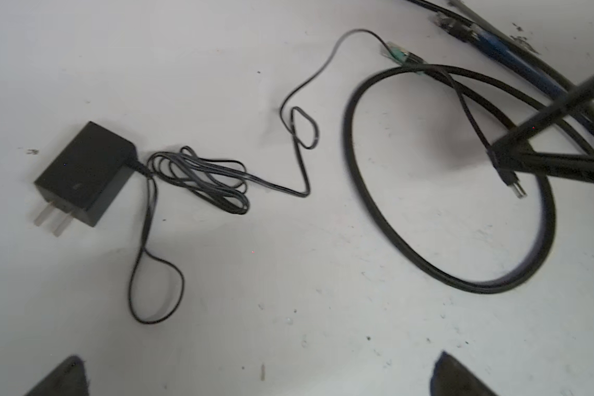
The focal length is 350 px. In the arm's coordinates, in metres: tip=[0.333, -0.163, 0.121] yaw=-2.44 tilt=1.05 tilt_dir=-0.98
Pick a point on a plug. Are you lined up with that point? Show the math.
Plug: at (79, 184)
Spot straight below the gripper: (214, 394)
Offset right in the picture ≈ -0.084 m
Offset up in the picture ≈ 0.094 m
Picture right, in the arm's axes = (cos(yaw), sin(yaw)) = (cos(-2.44), sin(-2.44)) = (-0.764, -0.645)
Picture up, in the arm's axes = (-sin(yaw), cos(yaw)) = (0.645, -0.764)
Move = offset right * picture right + offset up * picture up = -0.084 * (-0.764, -0.645) + 0.094 * (0.645, -0.764) = (0.125, -0.018) m
Goal = tip + move = (0.333, -0.163) + (0.125, -0.018) = (0.458, -0.181) m
Length of the move = sqrt(0.125^2 + (-0.018)^2) = 0.126 m
Lined up (within 0.02 m)? 0.126 >= 0.02, so no
